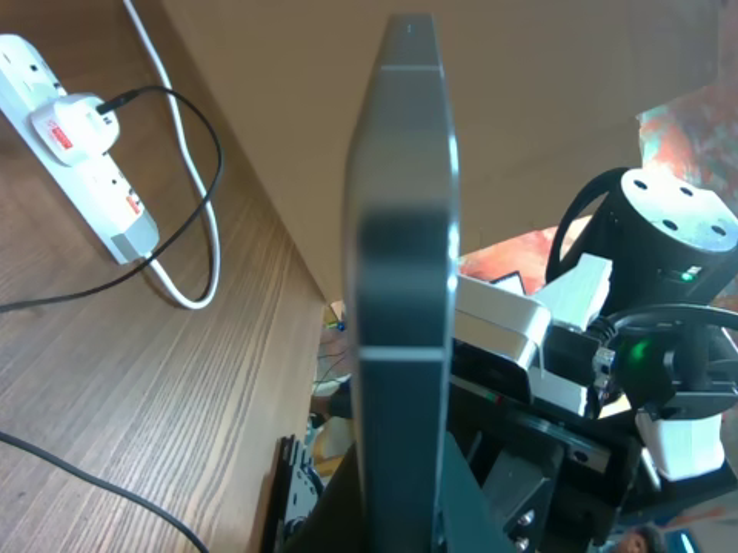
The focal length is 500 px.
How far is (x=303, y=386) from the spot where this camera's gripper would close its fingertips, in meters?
0.71

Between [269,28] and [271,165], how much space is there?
0.709ft

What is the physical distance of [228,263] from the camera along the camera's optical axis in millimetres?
687

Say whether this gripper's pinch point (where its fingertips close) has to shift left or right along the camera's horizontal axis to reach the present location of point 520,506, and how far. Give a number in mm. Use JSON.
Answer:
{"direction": "right", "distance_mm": 46}

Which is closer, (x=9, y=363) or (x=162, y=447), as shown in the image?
(x=9, y=363)

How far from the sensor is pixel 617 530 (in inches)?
7.96

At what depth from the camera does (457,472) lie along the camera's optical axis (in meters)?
0.07

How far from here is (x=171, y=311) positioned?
0.54 meters

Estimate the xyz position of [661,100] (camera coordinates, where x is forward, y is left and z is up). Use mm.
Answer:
(793, -489, 294)

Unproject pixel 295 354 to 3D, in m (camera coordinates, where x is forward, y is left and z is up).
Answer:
(0.796, 0.113, -0.122)

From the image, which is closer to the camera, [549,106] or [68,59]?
[68,59]

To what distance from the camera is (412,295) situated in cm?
4.6

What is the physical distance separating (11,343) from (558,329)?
375 mm

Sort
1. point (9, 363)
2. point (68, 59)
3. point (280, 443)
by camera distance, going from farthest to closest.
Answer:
point (280, 443), point (68, 59), point (9, 363)

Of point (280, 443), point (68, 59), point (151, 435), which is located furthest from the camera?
point (280, 443)

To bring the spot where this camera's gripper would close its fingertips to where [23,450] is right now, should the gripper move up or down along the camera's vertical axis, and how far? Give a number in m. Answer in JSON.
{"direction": "down", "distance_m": 0.082}

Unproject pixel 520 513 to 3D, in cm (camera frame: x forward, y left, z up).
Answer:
(17.0, -5.3, -8.3)

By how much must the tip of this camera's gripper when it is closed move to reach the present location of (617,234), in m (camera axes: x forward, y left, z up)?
(0.115, -0.102, 0.052)

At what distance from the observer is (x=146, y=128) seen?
60.5 centimetres

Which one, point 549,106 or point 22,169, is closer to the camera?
point 22,169

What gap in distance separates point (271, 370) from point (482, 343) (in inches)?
23.08

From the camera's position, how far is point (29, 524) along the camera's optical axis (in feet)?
1.10

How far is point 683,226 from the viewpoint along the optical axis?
0.20 metres

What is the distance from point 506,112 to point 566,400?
711 mm

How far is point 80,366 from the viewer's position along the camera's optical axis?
40.9cm

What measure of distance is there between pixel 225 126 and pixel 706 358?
75.7cm

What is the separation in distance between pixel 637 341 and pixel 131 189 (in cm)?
46.4
